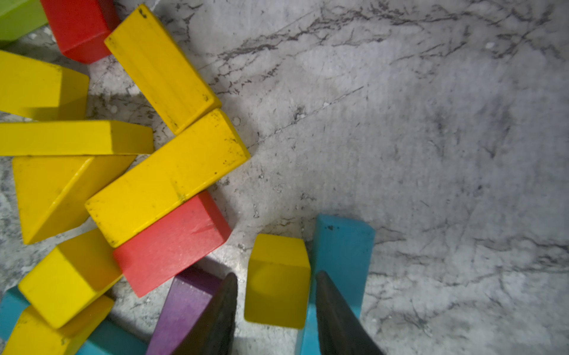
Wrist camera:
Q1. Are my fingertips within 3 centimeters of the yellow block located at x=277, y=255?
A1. yes

